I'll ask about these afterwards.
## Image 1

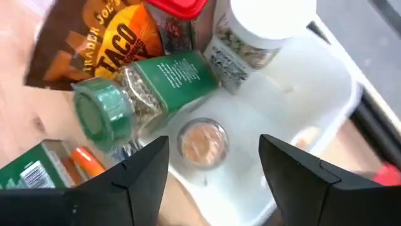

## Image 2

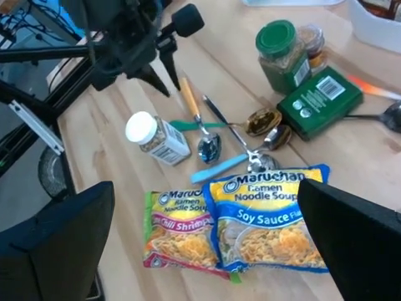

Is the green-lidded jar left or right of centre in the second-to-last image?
left
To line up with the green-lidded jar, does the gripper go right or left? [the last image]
right
